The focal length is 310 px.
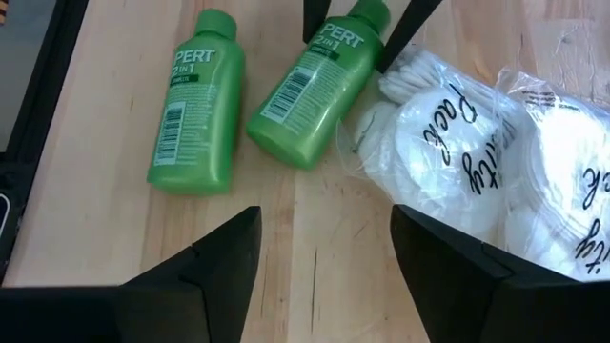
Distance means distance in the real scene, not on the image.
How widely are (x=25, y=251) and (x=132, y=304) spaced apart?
0.168 metres

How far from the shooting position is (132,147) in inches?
6.61

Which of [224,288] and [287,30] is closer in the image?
[224,288]

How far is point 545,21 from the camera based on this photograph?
18.2 cm

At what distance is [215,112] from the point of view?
0.473 ft

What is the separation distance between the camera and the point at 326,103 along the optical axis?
14.5 centimetres

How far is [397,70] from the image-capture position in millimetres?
149

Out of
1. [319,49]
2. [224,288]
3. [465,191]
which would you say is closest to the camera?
[224,288]

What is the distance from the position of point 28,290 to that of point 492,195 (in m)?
0.142

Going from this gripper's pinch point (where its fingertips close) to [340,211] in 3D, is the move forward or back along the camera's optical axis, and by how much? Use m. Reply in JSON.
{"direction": "forward", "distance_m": 0.045}

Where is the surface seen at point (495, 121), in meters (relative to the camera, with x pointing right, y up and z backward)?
(0.084, 0.021, -0.136)

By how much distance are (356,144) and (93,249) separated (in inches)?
5.54

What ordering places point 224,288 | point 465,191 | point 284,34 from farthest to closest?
point 284,34
point 465,191
point 224,288

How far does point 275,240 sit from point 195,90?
8.1cm

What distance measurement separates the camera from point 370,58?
0.507 ft

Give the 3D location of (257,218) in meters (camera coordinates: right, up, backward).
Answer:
(-0.014, -0.015, -0.097)

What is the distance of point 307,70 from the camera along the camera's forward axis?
0.147 m

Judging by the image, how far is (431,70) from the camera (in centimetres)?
14.3

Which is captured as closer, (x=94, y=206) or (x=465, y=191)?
(x=465, y=191)

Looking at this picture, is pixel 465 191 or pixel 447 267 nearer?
pixel 447 267

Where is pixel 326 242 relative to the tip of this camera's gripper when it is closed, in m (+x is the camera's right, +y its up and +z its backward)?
(0.000, -0.017, -0.041)

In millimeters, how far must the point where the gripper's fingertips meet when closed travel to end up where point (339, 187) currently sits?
50

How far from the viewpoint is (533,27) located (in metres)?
0.181

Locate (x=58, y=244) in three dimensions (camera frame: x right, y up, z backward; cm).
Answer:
(-12.3, -3.8, -15.4)

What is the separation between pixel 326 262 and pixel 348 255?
0.036 feet

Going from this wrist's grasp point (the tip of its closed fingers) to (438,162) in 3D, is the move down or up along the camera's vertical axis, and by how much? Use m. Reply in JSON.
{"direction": "up", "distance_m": 0.021}
